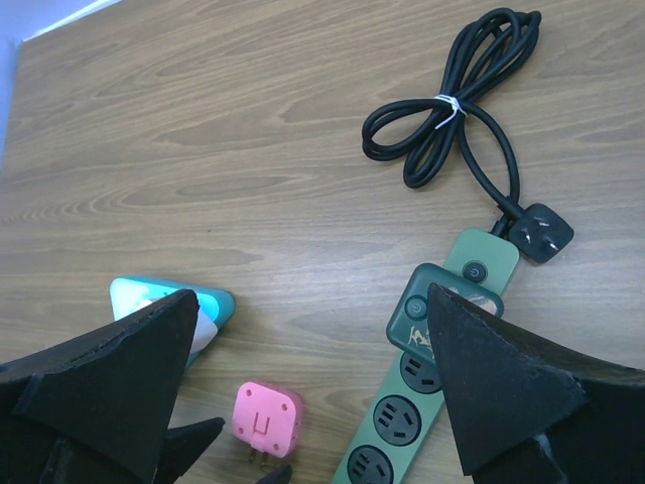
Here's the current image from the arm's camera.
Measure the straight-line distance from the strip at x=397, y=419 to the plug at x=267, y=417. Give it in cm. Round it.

13cm

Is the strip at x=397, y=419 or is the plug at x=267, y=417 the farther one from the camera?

The plug

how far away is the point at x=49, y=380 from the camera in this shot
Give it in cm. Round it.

7cm

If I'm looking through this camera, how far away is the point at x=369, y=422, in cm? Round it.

31cm

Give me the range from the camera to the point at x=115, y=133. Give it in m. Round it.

0.54m

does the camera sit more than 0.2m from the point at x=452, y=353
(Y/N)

N

